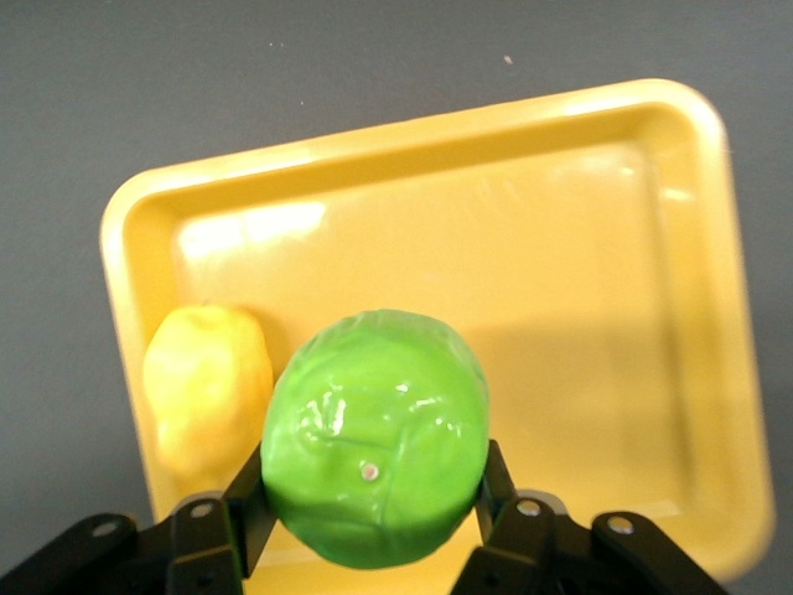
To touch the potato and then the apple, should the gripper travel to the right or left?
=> Right
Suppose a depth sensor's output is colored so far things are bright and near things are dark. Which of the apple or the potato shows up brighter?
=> The potato
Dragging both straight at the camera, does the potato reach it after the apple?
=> Yes
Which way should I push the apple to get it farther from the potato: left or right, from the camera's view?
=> Right
